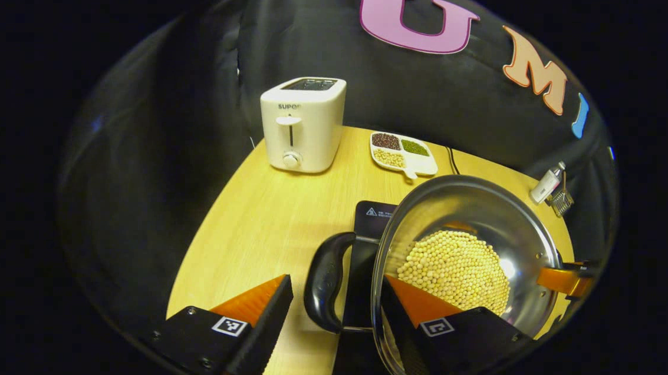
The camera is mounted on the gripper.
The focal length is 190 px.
Operator: Which is the far one, pixel x=303, y=102 or pixel x=276, y=299?
Robot: pixel x=303, y=102
Operator: In this picture, how far from the camera is pixel x=406, y=175, in centimeters? Round it.
Robot: 35
Operator: Of pixel x=274, y=315 and pixel x=222, y=109, which lies nearer to the camera?
Robot: pixel x=274, y=315
Operator: How far does the camera sit from pixel x=445, y=206, in centimeters? Round it.
Robot: 19
